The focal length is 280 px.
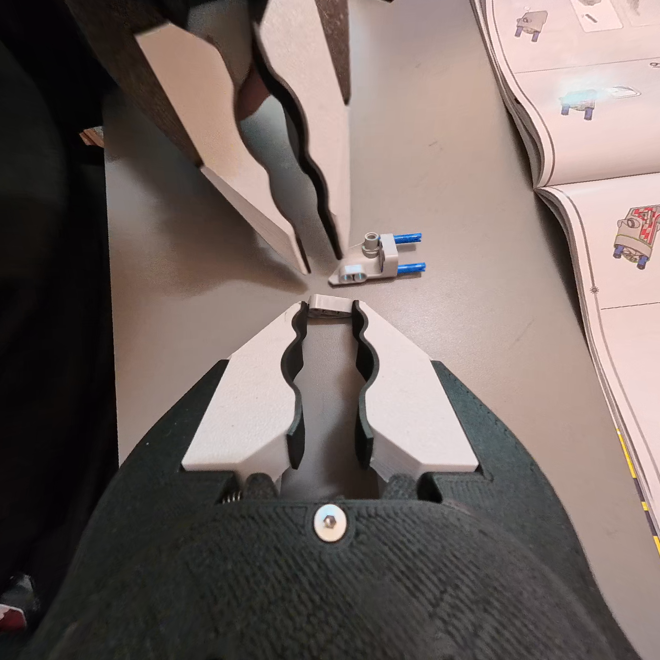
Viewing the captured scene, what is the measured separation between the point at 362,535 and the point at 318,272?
5.32 inches

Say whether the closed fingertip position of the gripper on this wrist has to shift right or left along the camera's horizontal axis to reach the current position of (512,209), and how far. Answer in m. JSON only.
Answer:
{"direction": "right", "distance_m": 0.108}

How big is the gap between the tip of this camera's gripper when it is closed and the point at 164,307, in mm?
99

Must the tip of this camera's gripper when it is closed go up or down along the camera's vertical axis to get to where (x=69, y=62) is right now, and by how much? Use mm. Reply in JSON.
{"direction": "up", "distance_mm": 178}

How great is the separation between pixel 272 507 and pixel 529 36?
0.324 m

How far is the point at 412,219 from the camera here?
0.553ft

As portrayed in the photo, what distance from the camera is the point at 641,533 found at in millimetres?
117

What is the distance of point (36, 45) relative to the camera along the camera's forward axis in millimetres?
184

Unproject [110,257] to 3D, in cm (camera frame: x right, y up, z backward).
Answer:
(-14.0, 4.6, -17.6)

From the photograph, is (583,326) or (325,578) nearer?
(325,578)

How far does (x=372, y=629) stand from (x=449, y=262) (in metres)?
0.158

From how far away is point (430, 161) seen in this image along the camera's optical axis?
17.9 cm

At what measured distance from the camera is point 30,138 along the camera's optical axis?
175mm

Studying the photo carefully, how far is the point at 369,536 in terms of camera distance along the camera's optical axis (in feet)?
0.157

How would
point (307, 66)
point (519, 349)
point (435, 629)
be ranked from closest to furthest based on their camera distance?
point (435, 629) < point (307, 66) < point (519, 349)

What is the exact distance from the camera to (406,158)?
18.1 cm

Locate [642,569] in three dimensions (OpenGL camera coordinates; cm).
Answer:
(12.8, -9.8, -11.4)

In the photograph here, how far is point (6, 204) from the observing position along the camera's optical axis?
15.5 cm

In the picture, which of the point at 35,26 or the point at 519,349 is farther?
the point at 35,26

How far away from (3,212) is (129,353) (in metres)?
0.102

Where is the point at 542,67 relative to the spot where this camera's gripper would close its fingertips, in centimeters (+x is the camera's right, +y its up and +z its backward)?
(14.5, 16.5, -3.6)

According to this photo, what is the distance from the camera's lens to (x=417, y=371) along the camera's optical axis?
0.089m

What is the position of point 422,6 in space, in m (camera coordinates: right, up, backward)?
(0.073, 0.257, -0.221)

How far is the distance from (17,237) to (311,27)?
187mm

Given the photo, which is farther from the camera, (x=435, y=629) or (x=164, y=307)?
(x=164, y=307)

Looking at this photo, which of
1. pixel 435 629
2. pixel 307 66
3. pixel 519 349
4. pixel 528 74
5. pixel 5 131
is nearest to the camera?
pixel 435 629

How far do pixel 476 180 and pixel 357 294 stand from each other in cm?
10.6
